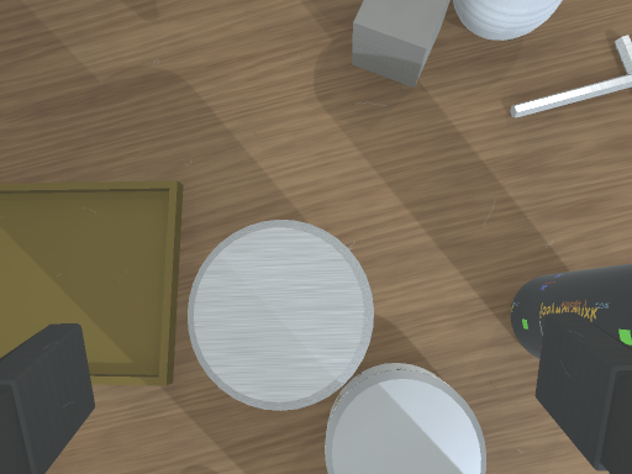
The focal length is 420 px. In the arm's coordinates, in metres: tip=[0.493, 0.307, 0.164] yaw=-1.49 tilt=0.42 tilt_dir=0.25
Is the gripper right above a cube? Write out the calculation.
Cube: pixel (396, 36)
Going straight down, the gripper lands at: (328, 335)
Offset right in the image ≈ 0.041 m
Offset up in the image ≈ 0.163 m
Image right, in the arm's axes = (cos(yaw), sin(yaw)) = (cos(-1.49), sin(-1.49)) = (0.081, -0.997)
Image up, in the arm's axes = (-sin(yaw), cos(yaw)) = (0.997, 0.081)
Move = offset right × image right + offset up × image up = 0.041 × (0.081, -0.997) + 0.163 × (0.997, 0.081) = (0.166, -0.028) m
New position = tip + move = (0.493, 0.307) + (0.166, -0.028) = (0.659, 0.279) m
Length of the move = √(0.166² + (-0.028)²) = 0.168 m
Lined up (within 0.02 m)? 0.168 ≥ 0.02, so no
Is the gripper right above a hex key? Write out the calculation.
Hex key: pixel (585, 90)
Going straight down, the gripper lands at: (328, 335)
Offset right in the image ≈ 0.164 m
Offset up in the image ≈ 0.143 m
Image right, in the arm's axes = (cos(yaw), sin(yaw)) = (cos(-1.49), sin(-1.49)) = (0.081, -0.997)
Image up, in the arm's axes = (-sin(yaw), cos(yaw)) = (0.997, 0.081)
Move = offset right × image right + offset up × image up = 0.164 × (0.081, -0.997) + 0.143 × (0.997, 0.081) = (0.156, -0.152) m
New position = tip + move = (0.493, 0.307) + (0.156, -0.152) = (0.649, 0.155) m
Length of the move = √(0.156² + (-0.152)²) = 0.218 m
Lined up (within 0.02 m)? 0.218 ≥ 0.02, so no
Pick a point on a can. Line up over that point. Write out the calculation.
Can: pixel (280, 315)
Going straight down, the gripper lands at: (328, 335)
Offset right in the image ≈ -0.018 m
Offset up in the image ≈ 0.008 m
Image right, in the arm's axes = (cos(yaw), sin(yaw)) = (cos(-1.49), sin(-1.49)) = (0.081, -0.997)
Image up, in the arm's axes = (-sin(yaw), cos(yaw)) = (0.997, 0.081)
Move = offset right × image right + offset up × image up = -0.018 × (0.081, -0.997) + 0.008 × (0.997, 0.081) = (0.007, 0.019) m
New position = tip + move = (0.493, 0.307) + (0.007, 0.019) = (0.500, 0.326) m
Length of the move = √(0.007² + 0.019²) = 0.02025 m
Lined up before moving (within 0.02 m)? 0.02025 ≥ 0.02, so no
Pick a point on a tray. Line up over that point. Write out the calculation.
Tray: pixel (94, 272)
Going straight down, the gripper lands at: (328, 335)
Offset right in the image ≈ -0.159 m
Offset up in the image ≈ 0.035 m
Image right, in the arm's axes = (cos(yaw), sin(yaw)) = (cos(-1.49), sin(-1.49)) = (0.081, -0.997)
Image up, in the arm's axes = (-sin(yaw), cos(yaw)) = (0.997, 0.081)
Move = offset right × image right + offset up × image up = -0.159 × (0.081, -0.997) + 0.035 × (0.997, 0.081) = (0.022, 0.161) m
New position = tip + move = (0.493, 0.307) + (0.022, 0.161) = (0.515, 0.468) m
Length of the move = √(0.022² + 0.161²) = 0.162 m
Lined up before moving (within 0.02 m)? 0.162 ≥ 0.02, so no
